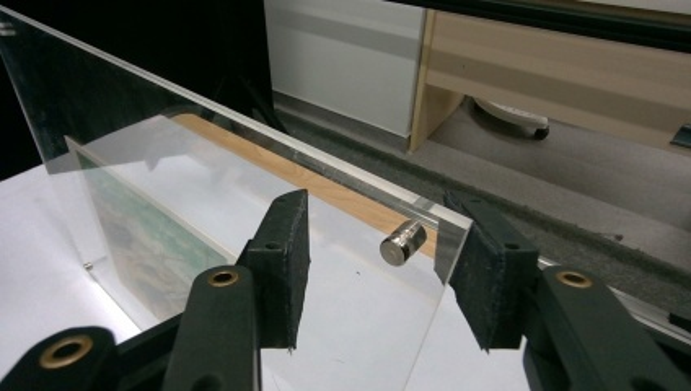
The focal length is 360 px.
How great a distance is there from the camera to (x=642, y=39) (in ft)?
2.172

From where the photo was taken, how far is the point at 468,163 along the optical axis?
150.3 cm

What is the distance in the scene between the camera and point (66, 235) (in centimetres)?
39.7

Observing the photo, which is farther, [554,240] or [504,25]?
[554,240]

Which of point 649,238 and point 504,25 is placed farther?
point 649,238

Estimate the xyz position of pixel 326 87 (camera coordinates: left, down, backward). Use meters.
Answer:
(0.083, -0.495, -1.623)

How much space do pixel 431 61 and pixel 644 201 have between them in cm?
96.5

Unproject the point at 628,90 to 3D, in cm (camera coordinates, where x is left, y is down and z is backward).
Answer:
(-80.1, -29.6, -99.3)

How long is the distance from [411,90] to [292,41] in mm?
602

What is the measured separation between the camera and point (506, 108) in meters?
1.619

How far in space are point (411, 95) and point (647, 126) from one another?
2.452 feet

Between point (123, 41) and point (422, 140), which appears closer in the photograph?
point (123, 41)

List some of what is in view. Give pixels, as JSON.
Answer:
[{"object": "metal stud", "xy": [401, 241]}]

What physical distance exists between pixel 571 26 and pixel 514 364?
723 mm

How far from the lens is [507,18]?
771mm

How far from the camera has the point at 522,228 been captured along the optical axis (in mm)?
1223

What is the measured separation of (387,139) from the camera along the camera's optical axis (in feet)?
5.194

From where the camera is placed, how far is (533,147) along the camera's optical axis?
158.9cm
